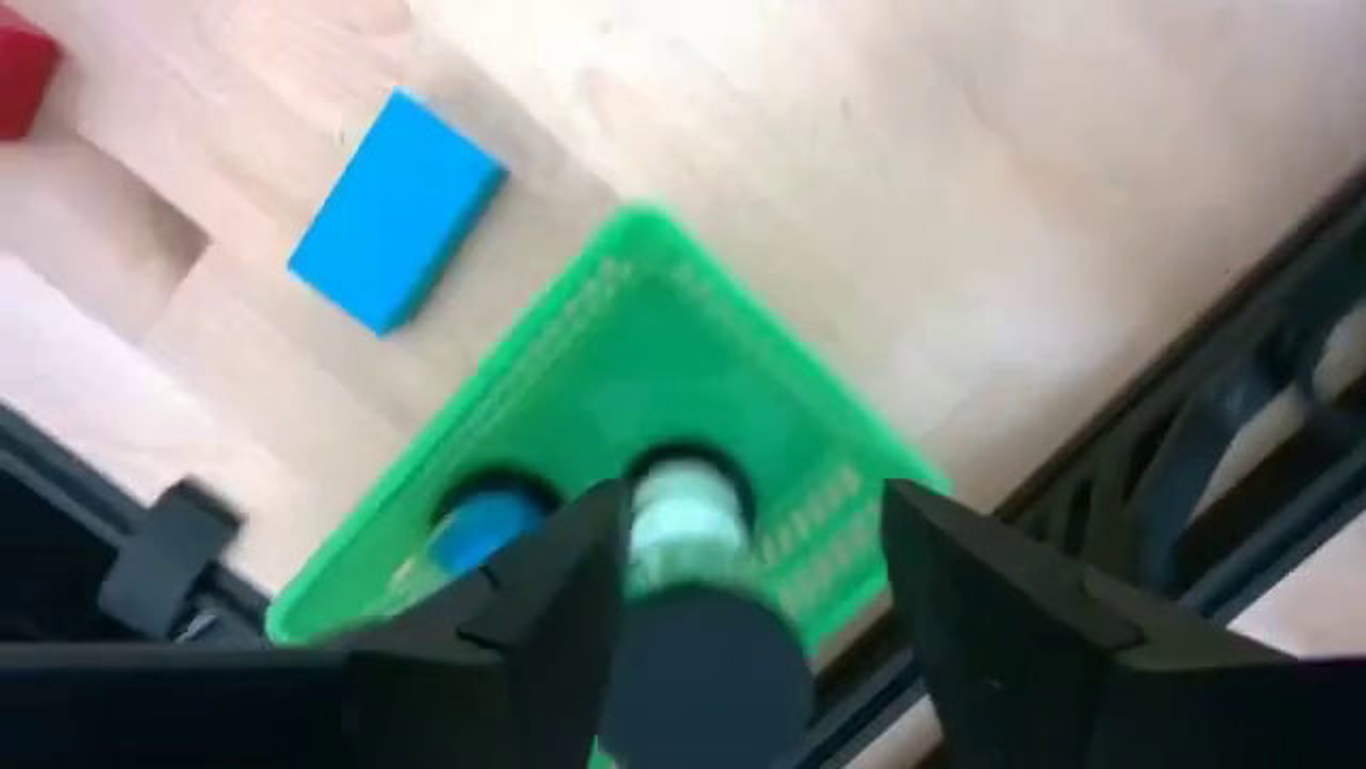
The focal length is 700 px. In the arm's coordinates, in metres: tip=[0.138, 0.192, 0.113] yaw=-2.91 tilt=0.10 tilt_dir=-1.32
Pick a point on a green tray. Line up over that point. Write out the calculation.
Green tray: at (639, 321)
Going straight down, the gripper lands at: (718, 345)
Offset right in the picture ≈ -0.026 m
Offset up in the picture ≈ 0.007 m
Picture right, in the arm's axes = (cos(yaw), sin(yaw)) = (cos(-2.91), sin(-2.91)) = (-0.973, -0.230)
Picture up, in the arm's axes = (-sin(yaw), cos(yaw)) = (0.230, -0.973)
Move = offset right * picture right + offset up * picture up = -0.026 * (-0.973, -0.230) + 0.007 * (0.230, -0.973) = (0.027, -0.001) m
Target = tip + move = (0.138, 0.192) + (0.027, -0.001) = (0.165, 0.191) m
Length of the move = sqrt(0.027^2 + (-0.001)^2) = 0.027 m
Already lined up (within 0.02 m)? 0.027 >= 0.02, so no
